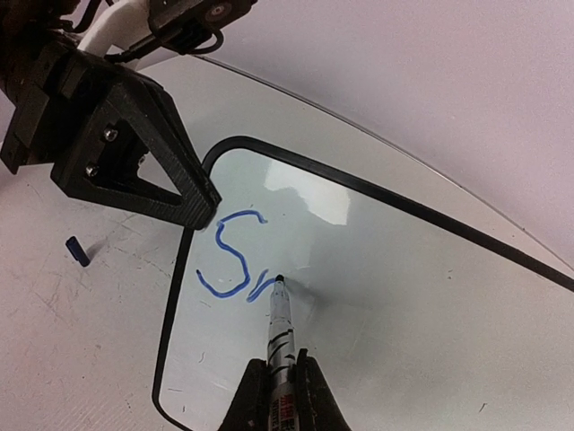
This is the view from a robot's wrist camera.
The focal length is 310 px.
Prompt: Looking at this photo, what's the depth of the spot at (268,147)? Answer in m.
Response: 0.14 meters.

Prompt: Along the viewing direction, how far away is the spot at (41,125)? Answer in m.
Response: 0.11 meters.

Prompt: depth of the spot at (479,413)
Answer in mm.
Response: 124 millimeters.

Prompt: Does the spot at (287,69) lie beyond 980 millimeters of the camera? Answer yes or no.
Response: No.

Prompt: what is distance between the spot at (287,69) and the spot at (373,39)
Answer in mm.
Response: 204 millimeters.

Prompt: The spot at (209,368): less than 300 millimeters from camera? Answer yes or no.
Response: Yes.

